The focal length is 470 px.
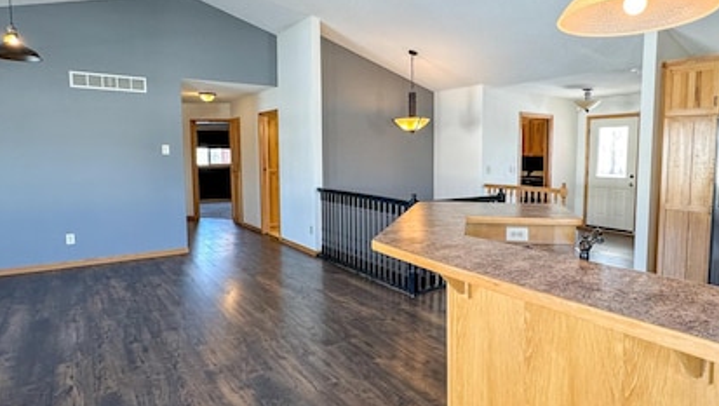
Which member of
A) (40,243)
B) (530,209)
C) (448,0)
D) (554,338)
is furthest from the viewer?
(40,243)

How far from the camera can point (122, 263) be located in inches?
233

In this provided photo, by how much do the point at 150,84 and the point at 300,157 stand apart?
1973mm

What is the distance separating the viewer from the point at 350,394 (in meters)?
2.67

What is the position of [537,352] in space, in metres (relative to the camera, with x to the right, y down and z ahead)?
(0.61, 0.51, 1.55)

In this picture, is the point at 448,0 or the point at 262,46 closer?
the point at 448,0

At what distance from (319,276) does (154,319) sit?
1.66 metres

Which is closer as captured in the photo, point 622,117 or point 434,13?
point 434,13

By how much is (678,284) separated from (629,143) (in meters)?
6.69

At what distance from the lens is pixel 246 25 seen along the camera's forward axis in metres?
6.54

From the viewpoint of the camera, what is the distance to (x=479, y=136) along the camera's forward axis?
268 inches

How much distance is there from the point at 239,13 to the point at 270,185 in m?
2.66

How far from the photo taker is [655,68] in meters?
3.85

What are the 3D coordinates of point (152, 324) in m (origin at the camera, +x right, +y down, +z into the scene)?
(-1.58, 0.94, 3.88)

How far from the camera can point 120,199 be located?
5.99 m

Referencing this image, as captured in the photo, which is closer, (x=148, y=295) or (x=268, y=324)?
(x=268, y=324)

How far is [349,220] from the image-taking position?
5539 millimetres

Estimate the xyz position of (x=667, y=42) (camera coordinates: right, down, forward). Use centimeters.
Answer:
(279, -145, 391)

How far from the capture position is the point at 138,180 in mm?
6071

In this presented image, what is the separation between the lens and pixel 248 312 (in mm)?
4057

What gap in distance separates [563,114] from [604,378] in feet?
23.3

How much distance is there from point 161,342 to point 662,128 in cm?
449

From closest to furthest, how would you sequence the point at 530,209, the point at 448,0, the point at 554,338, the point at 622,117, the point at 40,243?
the point at 554,338 → the point at 530,209 → the point at 448,0 → the point at 40,243 → the point at 622,117
